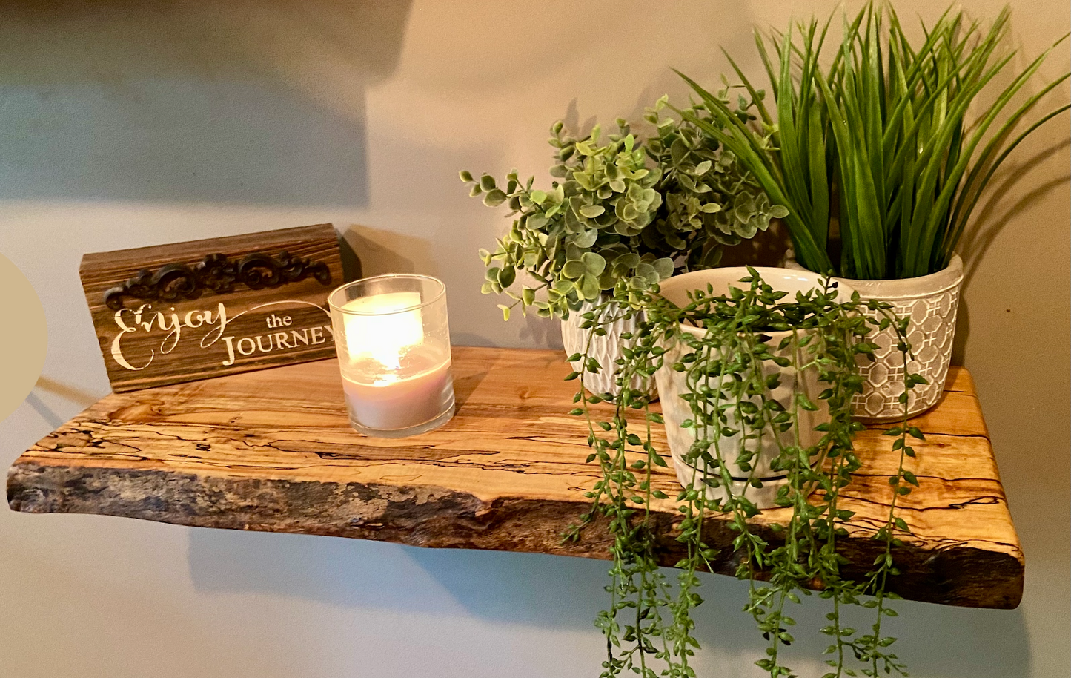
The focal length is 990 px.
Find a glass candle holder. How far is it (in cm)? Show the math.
Pixel: (394, 352)
Edges: (384, 275), (403, 436)
Size in pixels = sqrt((403 - 384)^2 + (436 - 275)^2) = 162 px
True size: about 10.4 cm
Distance from the camera = focal length * true size / size in pixels = 990 * 10.4 / 162 = 63.6 cm
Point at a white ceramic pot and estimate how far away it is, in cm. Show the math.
Pixel: (781, 393)
Edges: (738, 494), (740, 269)
Size in pixels = sqrt((740 - 738)^2 + (494 - 269)^2) = 225 px
True size: about 12.1 cm
Distance from the camera = focal length * true size / size in pixels = 990 * 12.1 / 225 = 53.2 cm
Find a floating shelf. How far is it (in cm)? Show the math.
Pixel: (480, 475)
Edges: (38, 444), (1005, 504)
Size in pixels = sqrt((1005 - 38)^2 + (504 - 444)^2) = 969 px
True size: about 59.0 cm
Distance from the camera = focal length * true size / size in pixels = 990 * 59.0 / 969 = 60.3 cm
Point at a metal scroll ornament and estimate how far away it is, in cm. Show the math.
Pixel: (216, 277)
Edges: (104, 292), (327, 265)
Size in pixels = sqrt((327 - 104)^2 + (292 - 265)^2) = 225 px
True size: about 15.7 cm
Distance from the camera = focal length * true size / size in pixels = 990 * 15.7 / 225 = 69.1 cm
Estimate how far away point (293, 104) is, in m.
0.702
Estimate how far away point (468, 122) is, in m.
0.681
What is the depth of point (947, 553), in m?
0.505
